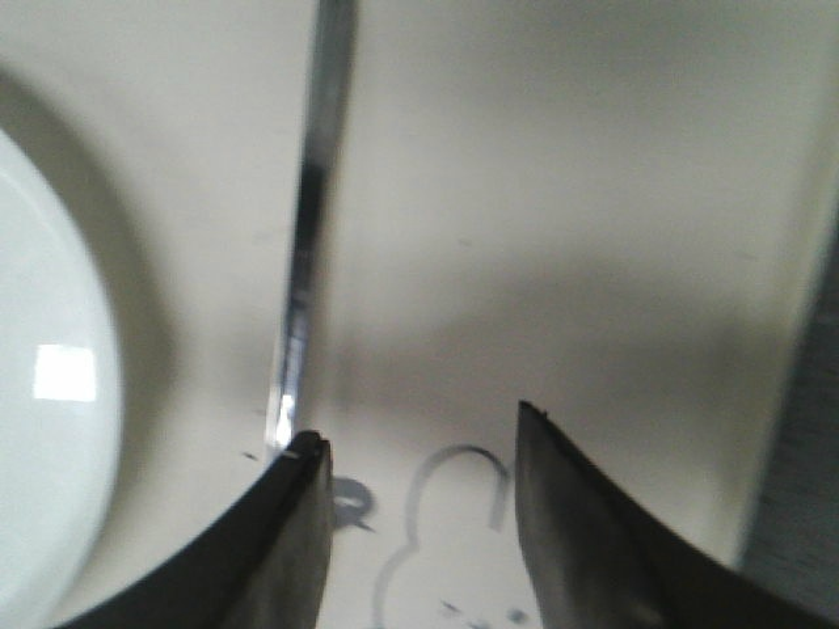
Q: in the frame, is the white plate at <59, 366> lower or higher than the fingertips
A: Higher
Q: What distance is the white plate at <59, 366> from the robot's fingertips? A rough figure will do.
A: Approx. 11 cm
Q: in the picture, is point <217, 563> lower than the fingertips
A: Yes
